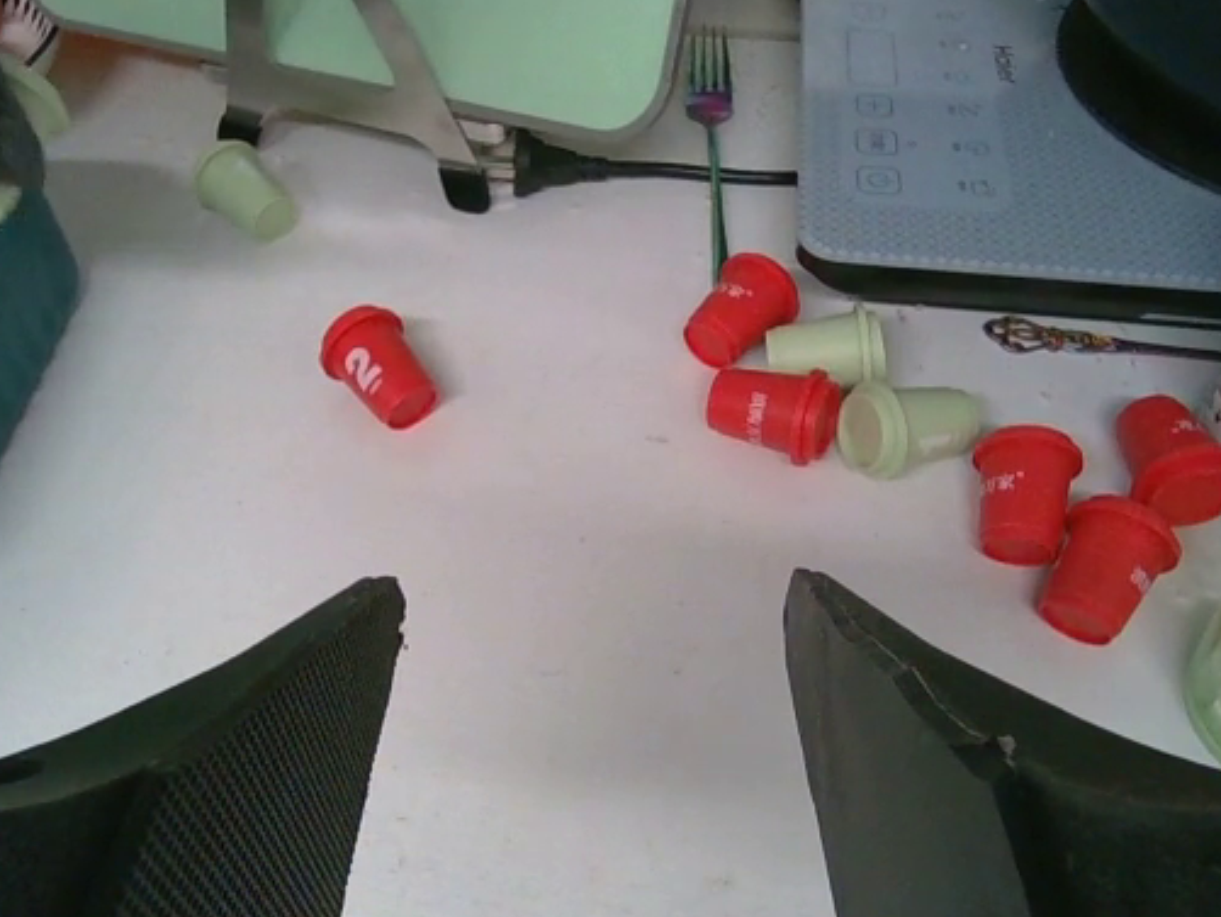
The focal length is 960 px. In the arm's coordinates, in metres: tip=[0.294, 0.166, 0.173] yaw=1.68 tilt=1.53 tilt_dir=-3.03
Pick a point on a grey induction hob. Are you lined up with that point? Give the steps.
Grey induction hob: at (976, 120)
Spot straight below the gripper: (609, 890)
Gap right in the picture ≈ 0.162 m
Gap up in the picture ≈ 0.294 m
Picture right, in the arm's axes = (cos(yaw), sin(yaw)) = (cos(1.68), sin(1.68)) = (-0.109, 0.994)
Picture up, in the arm's axes = (-sin(yaw), cos(yaw)) = (-0.994, -0.109)
Move = gap right × picture right + gap up × picture up = 0.162 × (-0.109, 0.994) + 0.294 × (-0.994, -0.109) = (-0.310, 0.129) m
Target = tip + move = (0.294, 0.166) + (-0.310, 0.129) = (-0.016, 0.295) m
Distance to move = √((-0.310)² + 0.129²) = 0.336 m
Lined up (within 0.02 m)? 0.336 ≥ 0.02, so no
